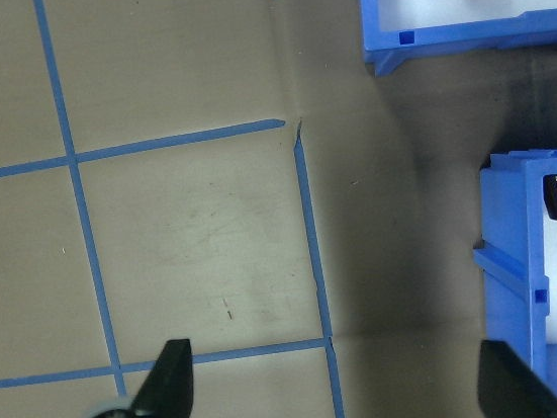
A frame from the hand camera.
The depth of the spot at x=462, y=254 is 47cm.
The camera is separated from the spot at x=553, y=251 by 45cm.
In camera coordinates, the spot at x=469, y=331 has a depth of 48cm.
The camera is separated from the spot at x=127, y=345 by 52cm.
The spot at x=469, y=331 and the spot at x=338, y=410 are 16cm apart.
The spot at x=160, y=107 has a depth from the camera of 48cm.
The spot at x=338, y=410 sits 51cm from the camera.
